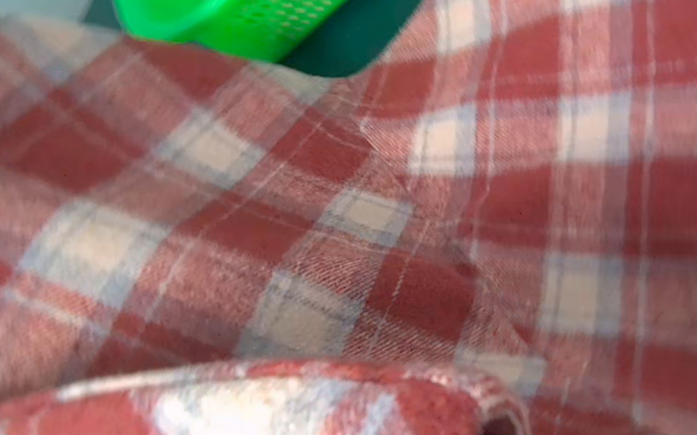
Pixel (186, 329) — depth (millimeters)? 258 mm
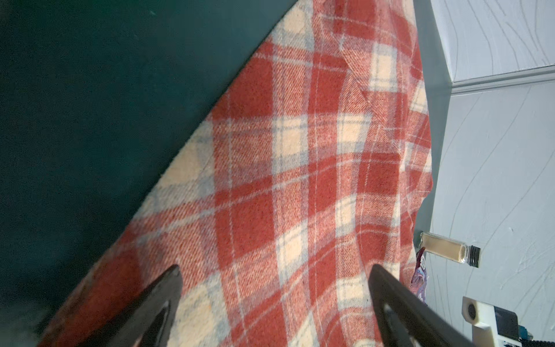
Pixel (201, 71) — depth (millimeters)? 110 mm
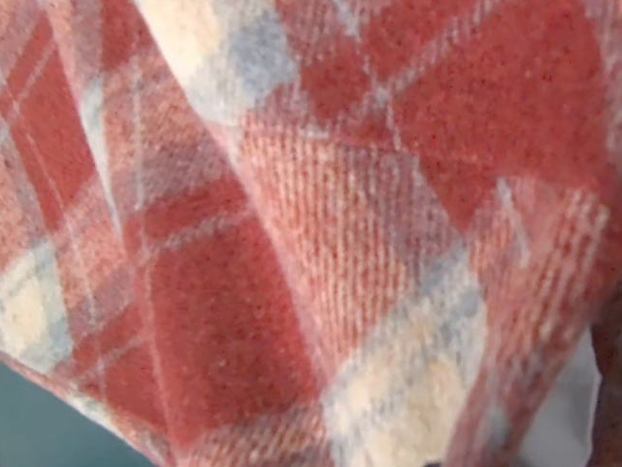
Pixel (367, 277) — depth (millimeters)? 114 mm
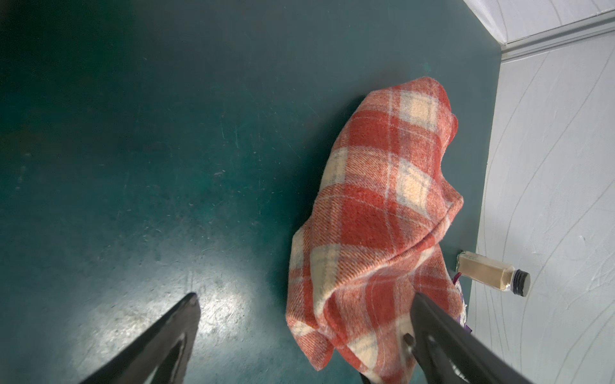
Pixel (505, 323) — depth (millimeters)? 522 mm
